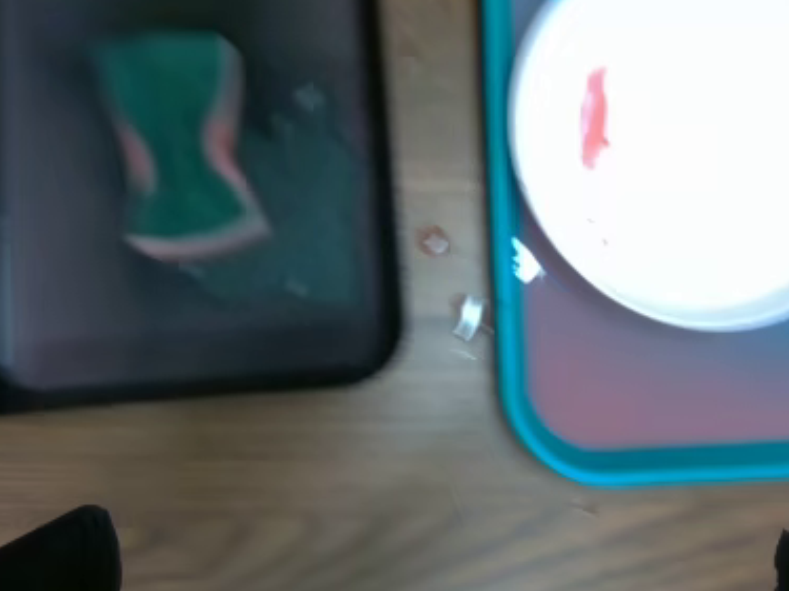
Looking down the gripper's axis, the fingertips are behind the turquoise tray at column 724, row 396 by 20.7 centimeters.
To be level with the smaller black tray at column 154, row 343, the gripper must still advance 19.3 centimeters.
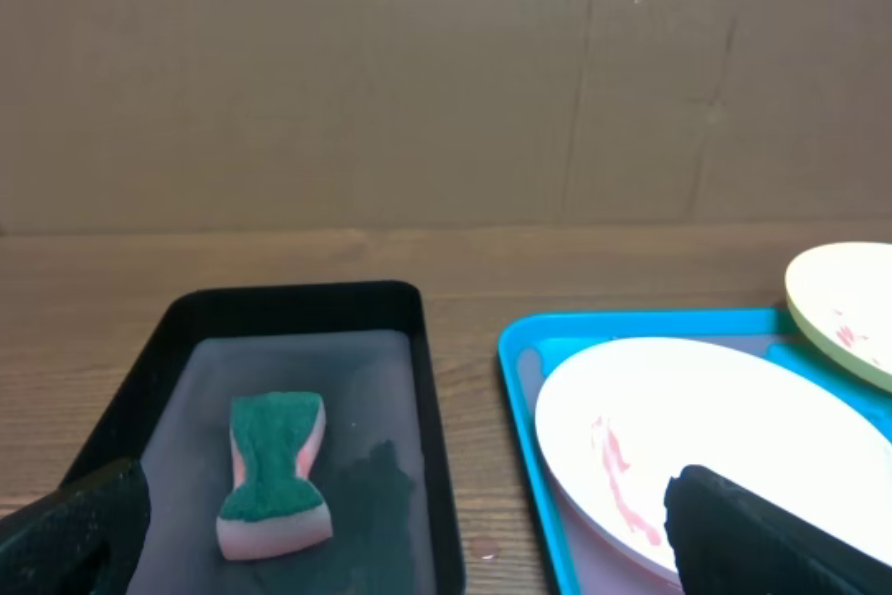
Looking down the gripper's axis, the fingertips are behind the tray at column 433, row 448 by 16.4 centimeters.
To be level with the white plate at column 739, row 448, the gripper must still advance 17.4 centimeters.
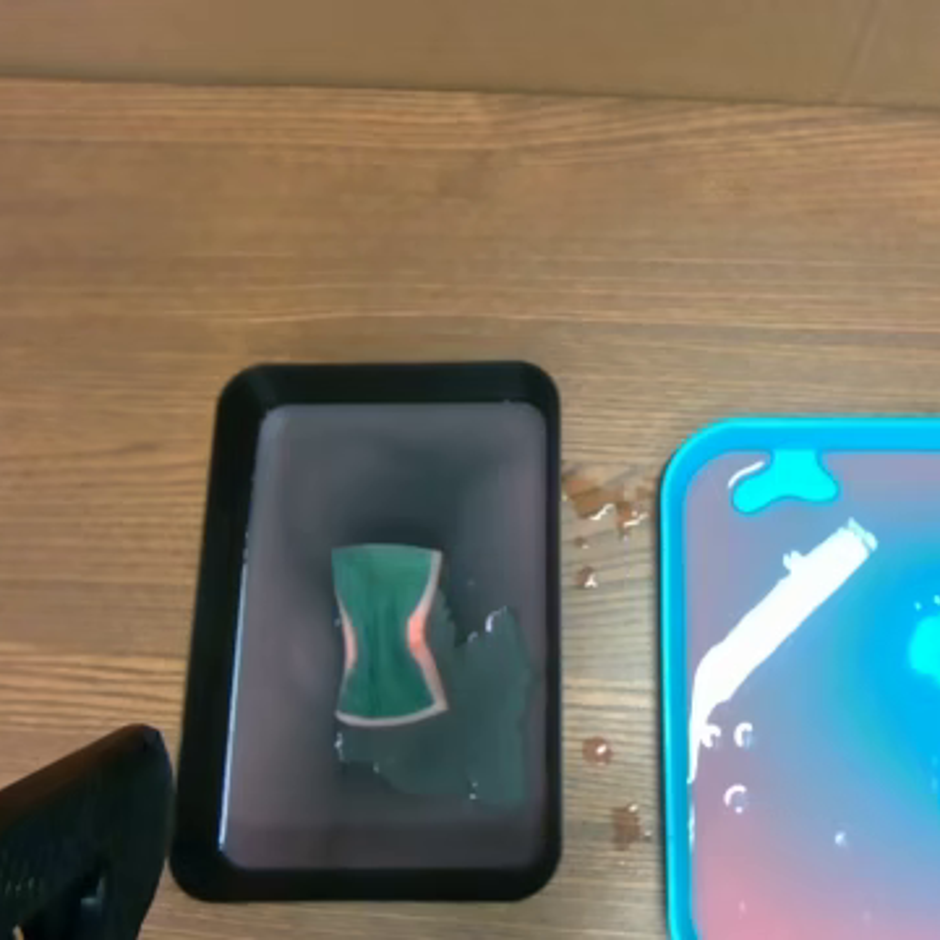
Looking down the gripper's axis, the fingertips are behind the small black tray at column 244, row 627 by 30.8 centimeters.
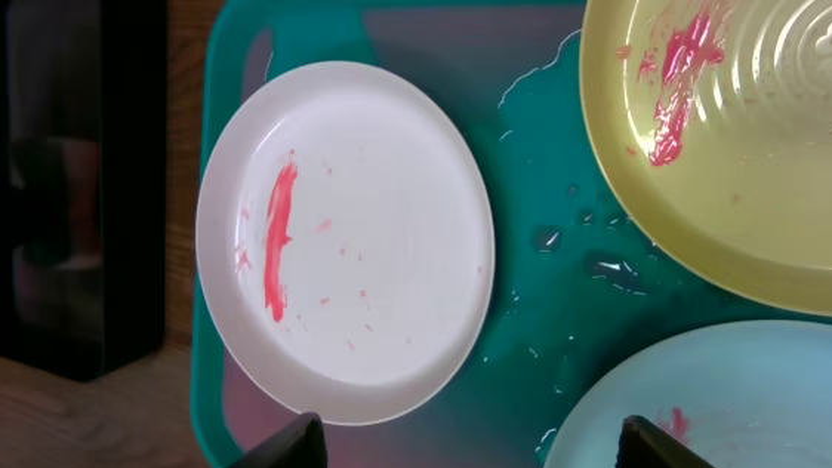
Looking down the gripper's axis, the fingertips are behind the green plate at column 785, row 148 by 11.2 centimeters.
